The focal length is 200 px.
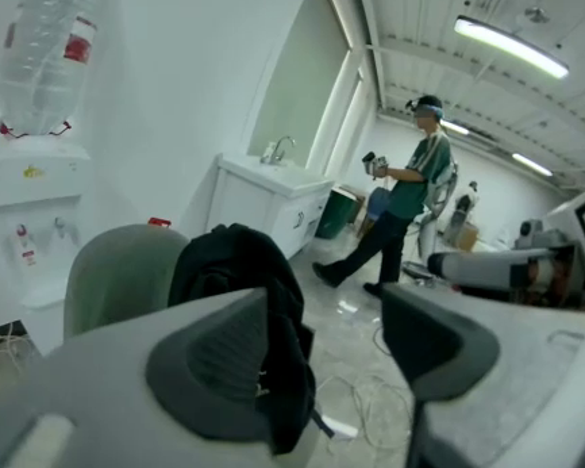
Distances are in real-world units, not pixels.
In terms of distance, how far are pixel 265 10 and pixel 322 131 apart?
1.932 meters

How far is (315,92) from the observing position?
6.261 ft

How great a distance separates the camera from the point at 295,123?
1.873m

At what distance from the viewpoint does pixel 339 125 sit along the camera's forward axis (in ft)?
9.803

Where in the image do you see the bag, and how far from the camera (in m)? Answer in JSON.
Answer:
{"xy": [242, 277], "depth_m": 0.398}

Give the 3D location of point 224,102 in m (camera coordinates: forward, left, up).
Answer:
(0.961, 0.396, 0.711)

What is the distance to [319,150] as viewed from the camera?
2791 mm

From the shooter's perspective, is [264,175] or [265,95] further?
[265,95]

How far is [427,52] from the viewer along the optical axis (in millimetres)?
1687

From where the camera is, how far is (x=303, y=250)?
6.808ft

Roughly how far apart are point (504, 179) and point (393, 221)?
186.23 inches

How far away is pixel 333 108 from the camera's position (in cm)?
247.5

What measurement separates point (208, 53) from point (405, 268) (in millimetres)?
2757

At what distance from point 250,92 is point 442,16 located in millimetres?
2341

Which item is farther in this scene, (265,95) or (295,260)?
(295,260)

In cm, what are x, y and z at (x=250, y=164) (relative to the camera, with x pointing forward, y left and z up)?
(123.3, 27.3, 43.3)

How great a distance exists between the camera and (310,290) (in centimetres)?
159.3
